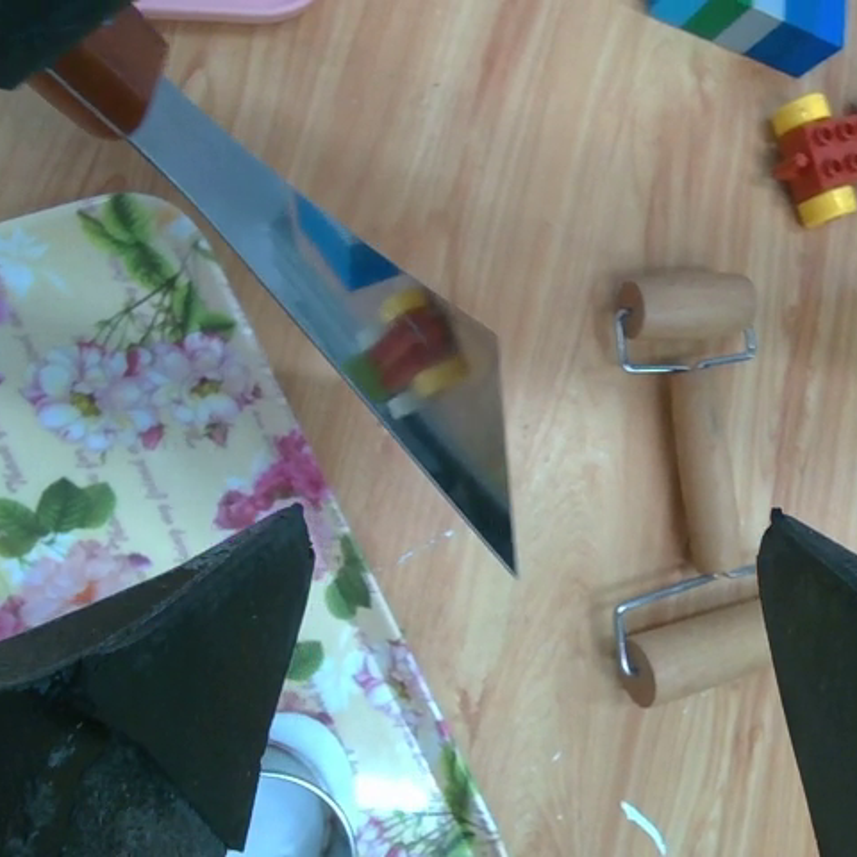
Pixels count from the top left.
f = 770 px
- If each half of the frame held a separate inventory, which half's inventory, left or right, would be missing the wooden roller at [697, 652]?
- left
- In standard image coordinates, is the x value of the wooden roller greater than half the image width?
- yes
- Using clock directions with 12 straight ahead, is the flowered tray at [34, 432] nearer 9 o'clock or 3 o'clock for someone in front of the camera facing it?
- 3 o'clock
